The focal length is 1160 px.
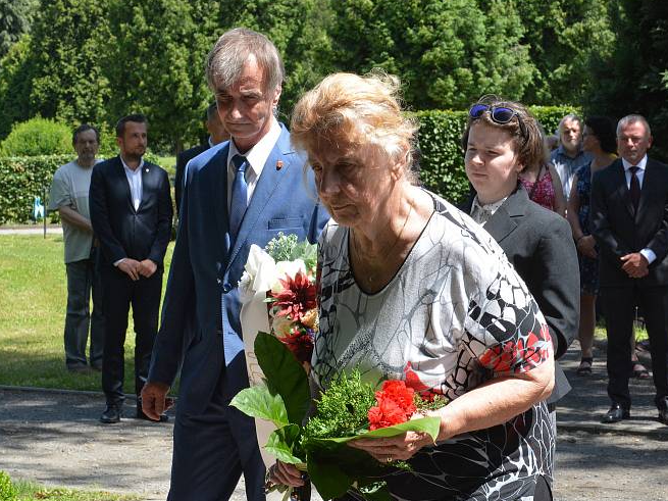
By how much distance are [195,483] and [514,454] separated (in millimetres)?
1873

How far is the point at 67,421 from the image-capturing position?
9.50 metres

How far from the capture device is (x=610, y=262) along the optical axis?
924 centimetres

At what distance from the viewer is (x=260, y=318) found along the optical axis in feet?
13.2

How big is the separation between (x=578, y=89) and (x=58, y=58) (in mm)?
34619

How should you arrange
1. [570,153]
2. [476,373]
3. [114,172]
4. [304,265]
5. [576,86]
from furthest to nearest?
[576,86]
[570,153]
[114,172]
[304,265]
[476,373]

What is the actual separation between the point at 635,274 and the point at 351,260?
6.41m

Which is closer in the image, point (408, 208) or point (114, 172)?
point (408, 208)

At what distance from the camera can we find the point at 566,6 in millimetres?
48977

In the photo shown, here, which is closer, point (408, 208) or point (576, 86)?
point (408, 208)

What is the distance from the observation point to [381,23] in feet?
133

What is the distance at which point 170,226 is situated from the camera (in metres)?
10.0

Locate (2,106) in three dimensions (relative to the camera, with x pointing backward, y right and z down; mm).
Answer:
(-69282, -19968, -8666)

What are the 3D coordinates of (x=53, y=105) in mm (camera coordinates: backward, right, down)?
(-66993, -16321, -8430)

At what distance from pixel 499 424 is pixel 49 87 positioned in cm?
6604

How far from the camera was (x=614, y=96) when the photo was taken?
16.2 m

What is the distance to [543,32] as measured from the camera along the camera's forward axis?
49.1 metres

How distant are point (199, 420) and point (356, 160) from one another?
6.37 feet

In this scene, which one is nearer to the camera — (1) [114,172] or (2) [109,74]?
(1) [114,172]

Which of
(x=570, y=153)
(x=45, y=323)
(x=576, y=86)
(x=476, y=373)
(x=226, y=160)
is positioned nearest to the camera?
(x=476, y=373)

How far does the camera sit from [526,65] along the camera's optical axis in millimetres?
44552

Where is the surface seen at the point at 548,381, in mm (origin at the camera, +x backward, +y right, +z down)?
(-2830, 522, 318)

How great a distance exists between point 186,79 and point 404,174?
44.5 metres
